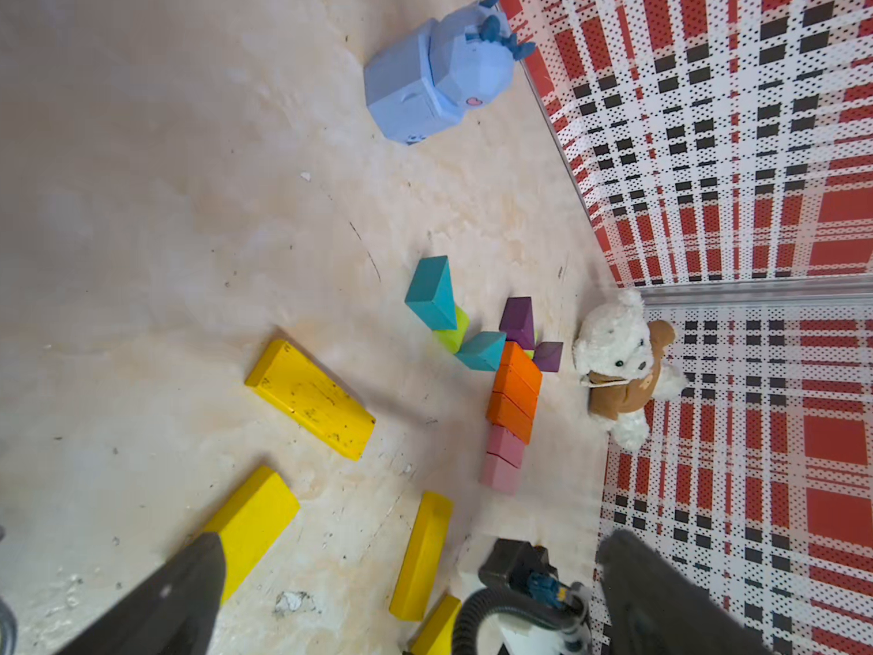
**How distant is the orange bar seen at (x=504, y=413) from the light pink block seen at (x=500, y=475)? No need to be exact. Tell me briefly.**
approx 0.06 metres

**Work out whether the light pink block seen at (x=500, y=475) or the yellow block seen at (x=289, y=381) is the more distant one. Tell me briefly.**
The light pink block is farther.

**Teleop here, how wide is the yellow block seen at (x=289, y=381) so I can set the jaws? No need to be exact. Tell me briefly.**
It's about 0.03 metres across.

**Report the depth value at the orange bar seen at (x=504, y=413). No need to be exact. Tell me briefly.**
The camera is 0.42 metres from the orange bar seen at (x=504, y=413).

